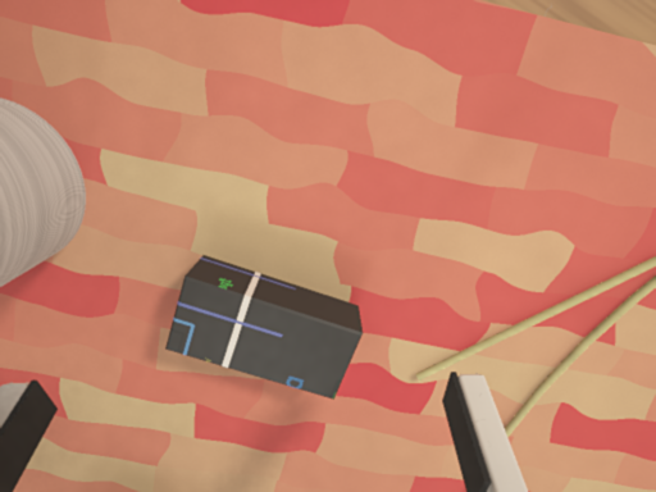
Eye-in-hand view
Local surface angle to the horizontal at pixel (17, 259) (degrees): 87 degrees
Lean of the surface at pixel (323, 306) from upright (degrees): 0 degrees
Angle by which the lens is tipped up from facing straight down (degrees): 18 degrees
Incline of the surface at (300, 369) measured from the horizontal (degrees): 0 degrees
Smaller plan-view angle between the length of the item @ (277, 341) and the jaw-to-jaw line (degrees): 20 degrees
